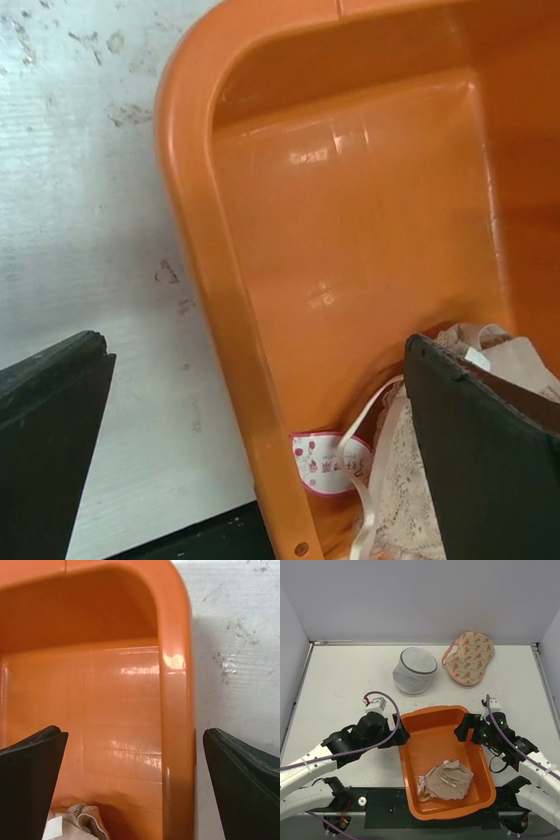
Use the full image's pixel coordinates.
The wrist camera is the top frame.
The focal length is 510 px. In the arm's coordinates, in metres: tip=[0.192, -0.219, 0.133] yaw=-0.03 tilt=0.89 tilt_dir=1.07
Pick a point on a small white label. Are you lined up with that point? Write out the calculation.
Small white label: pixel (318, 460)
Going straight down, the gripper lands at: (229, 332)
Gap right in the picture ≈ 0.103 m
Gap up in the picture ≈ -0.107 m
Picture right, in the arm's axes = (cos(yaw), sin(yaw)) = (cos(-0.03), sin(-0.03)) = (1.000, -0.030)
Picture up, in the arm's axes = (-sin(yaw), cos(yaw)) = (0.030, 1.000)
Move = gap right * picture right + gap up * picture up = 0.103 * (1.000, -0.030) + (-0.107) * (0.030, 1.000) = (0.100, -0.110) m
Target = tip + move = (0.192, -0.219) + (0.100, -0.110) = (0.292, -0.329) m
Distance to move = sqrt(0.100^2 + (-0.110)^2) = 0.149 m
Lined up (within 0.02 m)? 0.149 >= 0.02, so no
